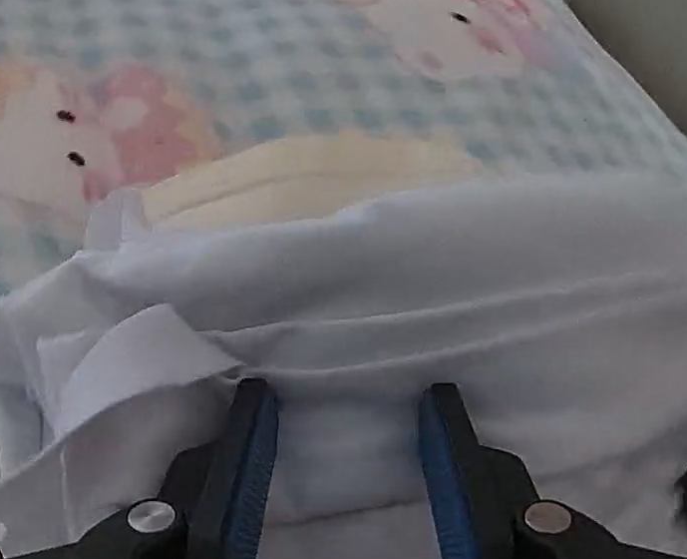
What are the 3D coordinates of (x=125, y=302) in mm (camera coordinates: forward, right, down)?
(122, -45, 5)

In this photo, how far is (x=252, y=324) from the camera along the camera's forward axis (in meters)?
0.120

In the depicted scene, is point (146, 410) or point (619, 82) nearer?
point (146, 410)

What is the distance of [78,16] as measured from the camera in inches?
12.97

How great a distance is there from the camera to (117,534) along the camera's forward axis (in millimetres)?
73

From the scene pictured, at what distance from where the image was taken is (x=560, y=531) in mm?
74

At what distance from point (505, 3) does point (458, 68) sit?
5.48 inches

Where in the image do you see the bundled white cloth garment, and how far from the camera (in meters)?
(406, 302), 0.120 meters

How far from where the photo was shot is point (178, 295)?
118mm

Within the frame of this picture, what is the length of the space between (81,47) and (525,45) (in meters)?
0.337

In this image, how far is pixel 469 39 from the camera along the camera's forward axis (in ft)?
1.397

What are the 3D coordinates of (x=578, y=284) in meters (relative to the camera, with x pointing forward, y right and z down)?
(0.124, 0.050, 0.002)

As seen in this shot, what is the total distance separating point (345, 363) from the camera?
11.9cm

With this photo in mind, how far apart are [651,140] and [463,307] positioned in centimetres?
41.8

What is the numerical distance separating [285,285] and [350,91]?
10.48 inches

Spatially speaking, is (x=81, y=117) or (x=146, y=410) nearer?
(x=146, y=410)

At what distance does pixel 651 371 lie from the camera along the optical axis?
0.421 ft

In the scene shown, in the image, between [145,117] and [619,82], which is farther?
[619,82]

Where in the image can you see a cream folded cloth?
(320, 184)
